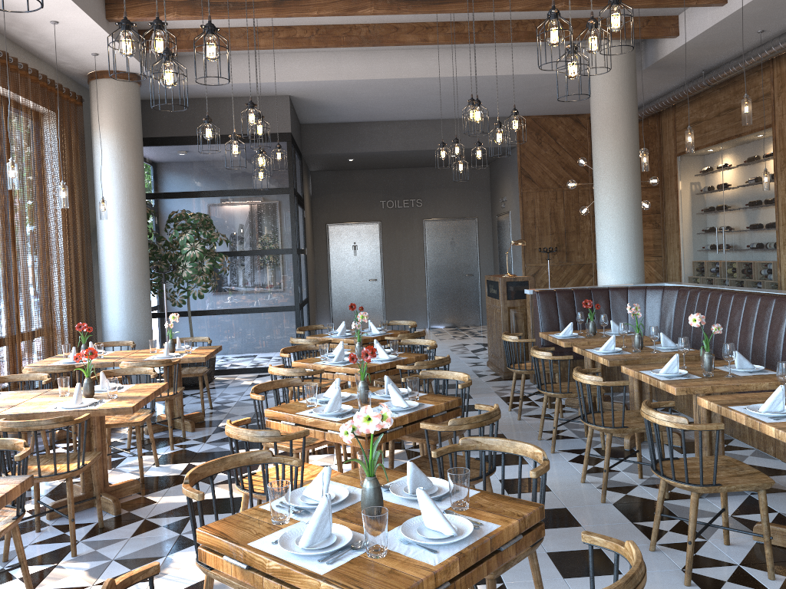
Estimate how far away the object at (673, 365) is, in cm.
458.6
